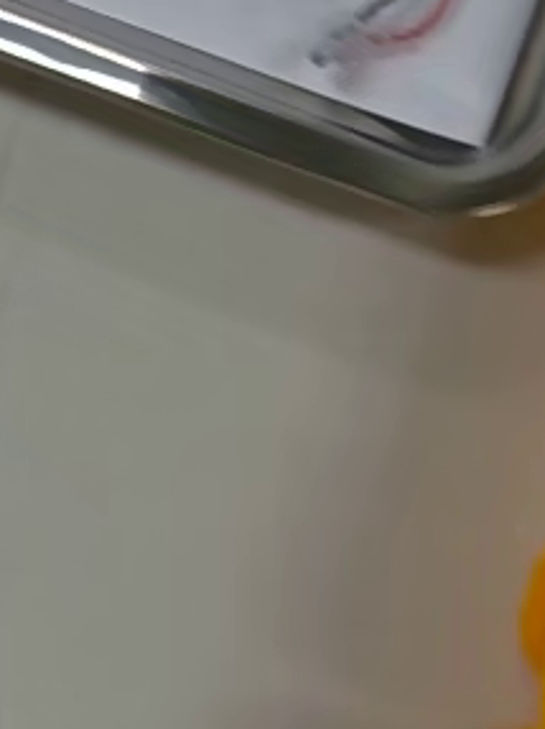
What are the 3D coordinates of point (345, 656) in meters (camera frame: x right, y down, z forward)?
(0.020, 0.081, 0.279)

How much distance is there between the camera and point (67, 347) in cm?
28.2

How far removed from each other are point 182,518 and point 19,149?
4.36 inches

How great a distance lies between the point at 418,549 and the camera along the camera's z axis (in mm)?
278

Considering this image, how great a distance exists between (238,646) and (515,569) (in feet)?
0.263

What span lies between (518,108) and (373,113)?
1.60 inches

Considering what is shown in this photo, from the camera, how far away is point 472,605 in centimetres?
27.7

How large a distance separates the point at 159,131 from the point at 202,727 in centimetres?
16.6

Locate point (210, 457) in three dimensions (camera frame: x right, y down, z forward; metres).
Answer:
(-0.017, 0.026, 0.280)

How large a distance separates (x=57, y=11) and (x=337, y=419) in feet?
0.445

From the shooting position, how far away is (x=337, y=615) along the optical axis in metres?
0.278

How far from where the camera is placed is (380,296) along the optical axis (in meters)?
0.279

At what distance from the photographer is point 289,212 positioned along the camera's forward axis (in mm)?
279

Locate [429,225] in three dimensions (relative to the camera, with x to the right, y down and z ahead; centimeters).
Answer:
(4.4, -3.9, 27.7)

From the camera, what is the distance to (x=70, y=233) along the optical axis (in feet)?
0.926

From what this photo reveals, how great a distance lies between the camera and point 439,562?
27.7cm

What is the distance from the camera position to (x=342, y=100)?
0.278 meters

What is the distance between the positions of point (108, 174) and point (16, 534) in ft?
0.334
